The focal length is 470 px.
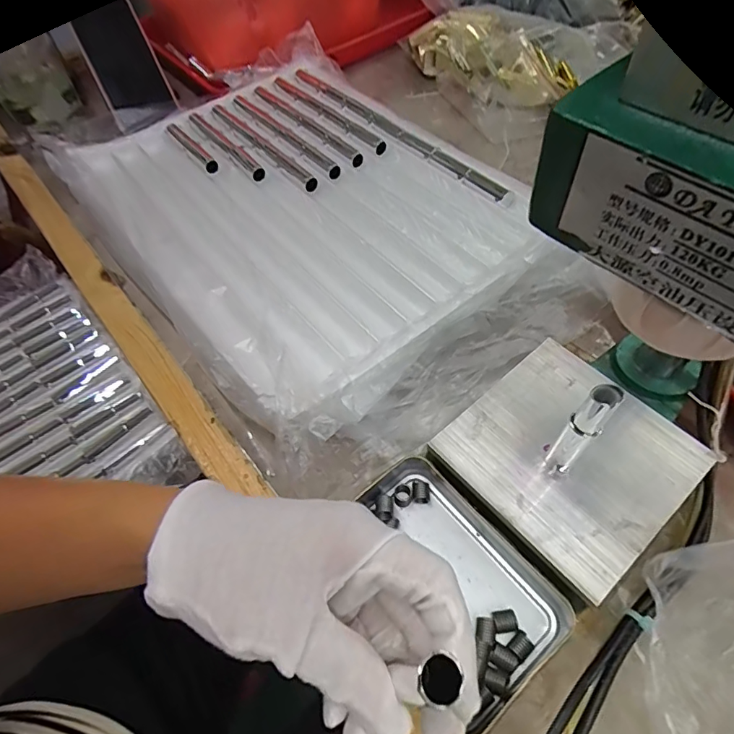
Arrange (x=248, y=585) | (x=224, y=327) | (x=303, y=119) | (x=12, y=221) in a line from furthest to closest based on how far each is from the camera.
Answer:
(x=12, y=221), (x=303, y=119), (x=224, y=327), (x=248, y=585)

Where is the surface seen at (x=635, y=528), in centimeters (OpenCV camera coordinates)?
(14.8, 8.9, 26.0)

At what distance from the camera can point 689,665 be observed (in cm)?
25.6

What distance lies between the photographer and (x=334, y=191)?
47.1 centimetres

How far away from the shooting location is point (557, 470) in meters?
0.278

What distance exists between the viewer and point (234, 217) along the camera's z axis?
17.59 inches

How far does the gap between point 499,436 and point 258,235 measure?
29.2 centimetres

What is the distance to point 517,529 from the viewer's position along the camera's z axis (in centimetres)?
26.3

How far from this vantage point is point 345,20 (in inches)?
25.80

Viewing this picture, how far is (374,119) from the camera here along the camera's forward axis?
1.695ft

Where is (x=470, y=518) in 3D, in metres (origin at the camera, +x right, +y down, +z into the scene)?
(0.068, 0.099, 0.309)

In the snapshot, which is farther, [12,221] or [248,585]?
[12,221]

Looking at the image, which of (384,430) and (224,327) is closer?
(384,430)

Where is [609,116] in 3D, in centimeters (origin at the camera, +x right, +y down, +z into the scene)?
(5.7, -5.9, 11.1)

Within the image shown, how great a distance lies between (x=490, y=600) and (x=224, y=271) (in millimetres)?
326

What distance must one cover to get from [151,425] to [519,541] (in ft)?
1.389

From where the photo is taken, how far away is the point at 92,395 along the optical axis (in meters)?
0.548

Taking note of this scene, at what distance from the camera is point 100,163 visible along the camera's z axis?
1.683 feet

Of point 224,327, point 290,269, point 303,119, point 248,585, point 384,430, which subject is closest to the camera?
point 248,585

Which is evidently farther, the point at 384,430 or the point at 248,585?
the point at 384,430

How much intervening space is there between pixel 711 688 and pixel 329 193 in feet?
1.520

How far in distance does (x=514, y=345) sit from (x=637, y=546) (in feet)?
0.540

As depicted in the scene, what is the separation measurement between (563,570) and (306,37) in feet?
2.150
